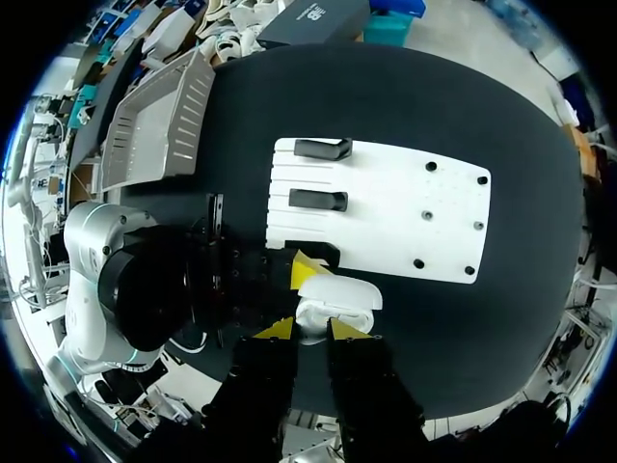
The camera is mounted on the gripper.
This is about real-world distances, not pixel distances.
How distant is the spot at pixel (168, 212) from the spot at pixel (482, 269)? Roughly is fine. Answer in a sentence.
=> It comes to 0.54 metres.
Could you work out the distance between the spot at pixel (325, 169) and the spot at pixel (309, 220)? Roughly is fine. Tell me briefly.
=> Estimated: 0.07 metres.
Which is closer to the camera if you compare the spot at pixel (454, 240) and the spot at pixel (147, 187)? Answer in a sentence.
=> That would be the spot at pixel (454, 240).
From the camera's point of view, is the spot at pixel (309, 220) more than 0.51 metres away?
=> no
Give me the range from the camera to the spot at pixel (425, 181). Roughly is fine. Tell me briefly.
=> 0.21 metres or so.
What distance is the spot at pixel (325, 169) from the camera at? Roughly is fine. Answer in a sentence.
=> It's roughly 0.24 metres from the lens.
Tell me which of the spot at pixel (482, 269) and the spot at pixel (168, 212) sits nearer to the lens. Answer in a sentence.
=> I'd say the spot at pixel (482, 269).
